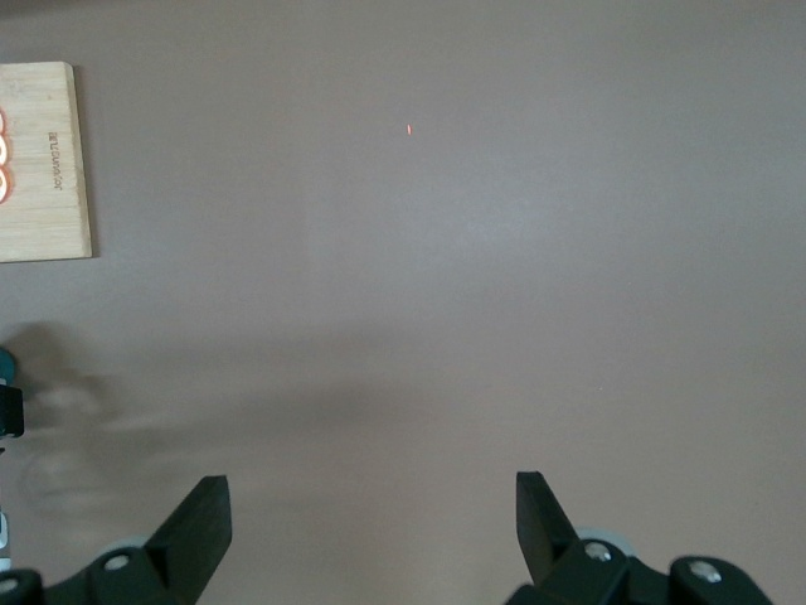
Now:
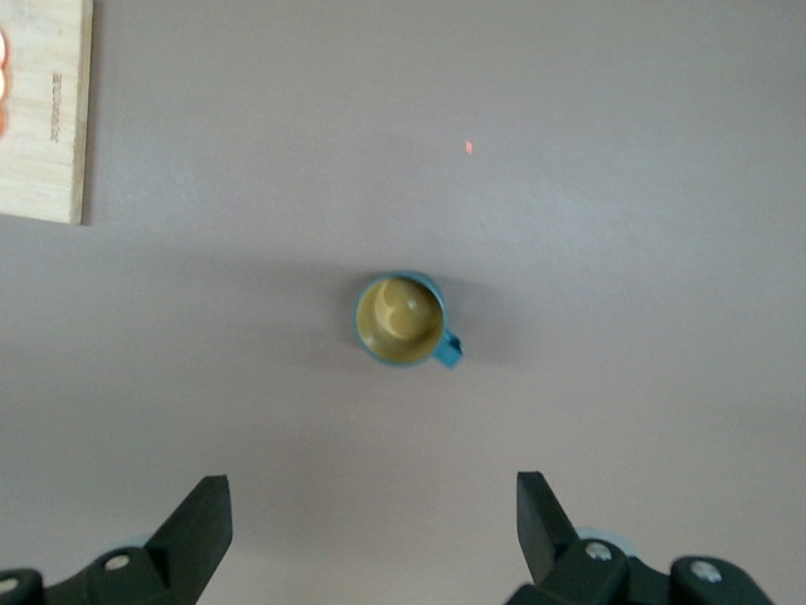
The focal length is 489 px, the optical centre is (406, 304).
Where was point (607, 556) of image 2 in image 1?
on the gripper
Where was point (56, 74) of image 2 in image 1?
[51, 133]
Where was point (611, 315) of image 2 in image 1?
[549, 239]
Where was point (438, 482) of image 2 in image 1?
[442, 408]
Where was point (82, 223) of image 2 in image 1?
[93, 256]
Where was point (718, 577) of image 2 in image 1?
on the gripper
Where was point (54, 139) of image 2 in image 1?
[58, 187]
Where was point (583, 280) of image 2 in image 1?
[521, 216]
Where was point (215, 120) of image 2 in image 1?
[196, 146]
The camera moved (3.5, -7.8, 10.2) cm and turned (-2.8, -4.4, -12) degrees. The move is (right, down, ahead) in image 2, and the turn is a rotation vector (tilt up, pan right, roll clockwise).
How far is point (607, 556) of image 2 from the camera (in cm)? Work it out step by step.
Same point in image 1: it moves with the camera, so can't triangulate
Depth by eye ≈ 10.1 cm
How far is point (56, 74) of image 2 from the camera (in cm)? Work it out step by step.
Same point in image 1: (51, 133)
Lens distortion: small
Corrected for the turn = (51, 133) rotated by (2.8, 4.4, 12) degrees = (142, 50)
Disparity in x = 142 - 56 = 86 px
Pixels from centre = 142 - 406 = -264 px
Depth = (focal length × move right - pixels from centre × move ahead) / disparity = (489 × 3.5 - (-264) × 10.2) / 86 = (1711.5 - (-2692.8)) / 86 = 4404.3 / 86 = 51.2 cm
